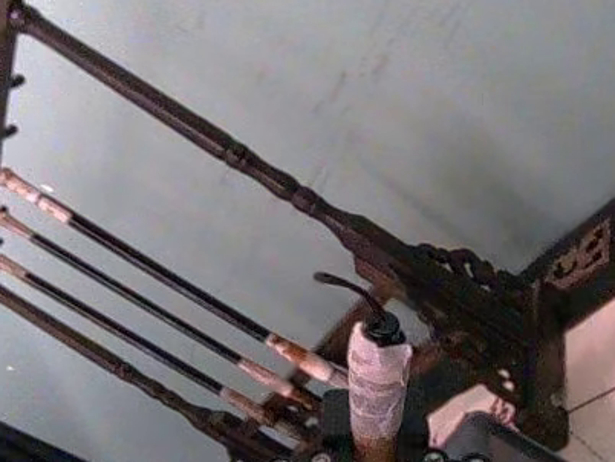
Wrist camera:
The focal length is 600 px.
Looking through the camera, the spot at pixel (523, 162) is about 37.0 cm away.
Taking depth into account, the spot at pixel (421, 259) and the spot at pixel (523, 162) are 11.7 cm apart.
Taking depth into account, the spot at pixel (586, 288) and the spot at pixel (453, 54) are 15.3 cm apart.
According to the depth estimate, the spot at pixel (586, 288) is 32.8 cm from the camera.
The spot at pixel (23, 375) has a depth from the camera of 86.8 cm.
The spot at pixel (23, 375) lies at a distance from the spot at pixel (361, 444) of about 83.5 cm.
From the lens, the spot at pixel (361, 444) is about 15.5 cm away.
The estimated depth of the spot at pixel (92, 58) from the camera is 29.1 cm.
